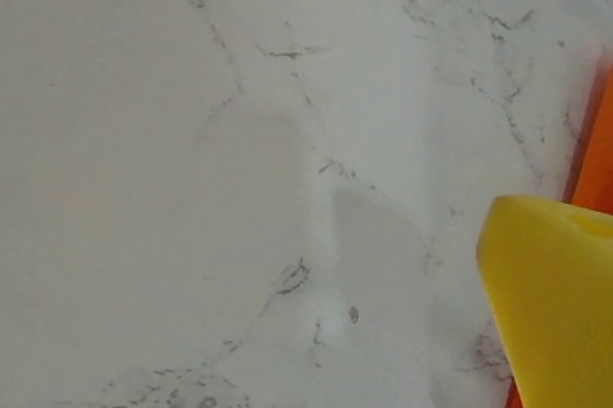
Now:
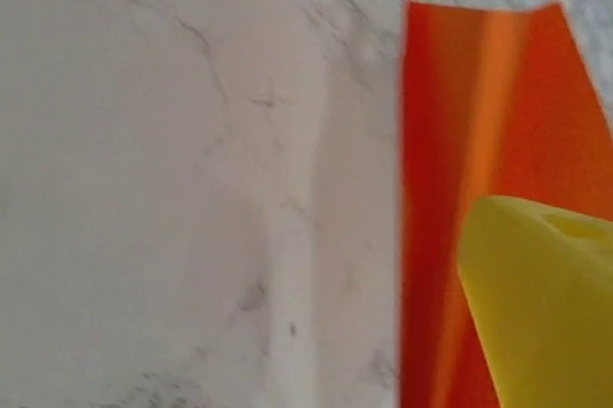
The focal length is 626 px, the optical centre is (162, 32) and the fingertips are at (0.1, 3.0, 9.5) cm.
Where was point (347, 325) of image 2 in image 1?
[432, 306]
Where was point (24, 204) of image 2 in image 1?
out of view
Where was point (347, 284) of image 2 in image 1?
[425, 257]
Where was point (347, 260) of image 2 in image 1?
[423, 228]
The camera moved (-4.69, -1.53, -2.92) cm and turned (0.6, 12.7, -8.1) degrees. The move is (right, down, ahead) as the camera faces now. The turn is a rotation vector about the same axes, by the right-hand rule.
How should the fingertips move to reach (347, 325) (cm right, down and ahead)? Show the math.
Same point in image 1: (432, 306)
Lens distortion: small
With the camera's turn undone = (432, 306) rotated by (-0.6, -12.7, 8.1) degrees = (242, 321)
Shift in x = 242 − 347 = -105 px
Pixels from centre = 242 − 162 = 80 px
Depth = (focal length × move right − pixels from centre × move ahead) ÷ shift = (626 × (-4.69) − 80 × (-2.92)) ÷ (-105) = (-2935.94 − (-233.6)) ÷ (-105) = -2702.34 ÷ (-105) = 25.7 cm
Right of the camera = (x − centre x) × depth ÷ focal length = (347 − 162) × 25.7 ÷ 626 = 7.6 cm
Down from the camera = (y − centre y) × depth ÷ focal length = (325 − 32) × 25.7 ÷ 626 = 12.0 cm
From the fingertips = (right, down, depth) − fingertips = (7.6, 12.0, 25.7) − (0.1, 3.0, 9.5) = (7.5, 9.0, 16.2) cm
Between the fingers? no
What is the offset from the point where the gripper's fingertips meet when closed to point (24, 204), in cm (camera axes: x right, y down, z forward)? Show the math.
Same point in image 1: out of view, so can't triangulate
Depth by eye ≈ 17.7 cm
Right of the camera = (x − centre x) × depth ÷ focal length = (24 − 162) × 17.7 ÷ 626 = -3.9 cm
Down from the camera = (y − centre y) × depth ÷ focal length = (204 − 32) × 17.7 ÷ 626 = 4.9 cm
From the fingertips = (right, down, depth) − fingertips = (-3.9, 4.9, 17.7) − (0.1, 3.0, 9.5) = (-4.0, 1.9, 8.2) cm
Between the fingers? no
